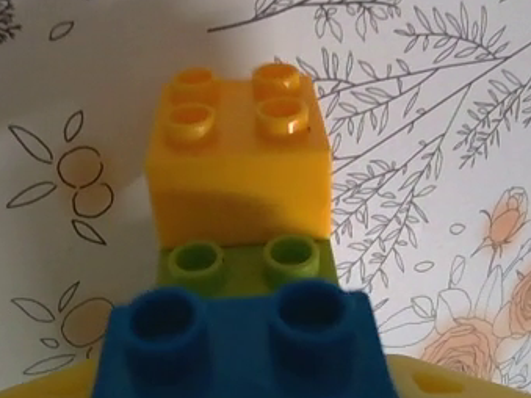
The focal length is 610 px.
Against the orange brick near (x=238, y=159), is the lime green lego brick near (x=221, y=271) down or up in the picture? Down
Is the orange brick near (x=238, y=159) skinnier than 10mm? No
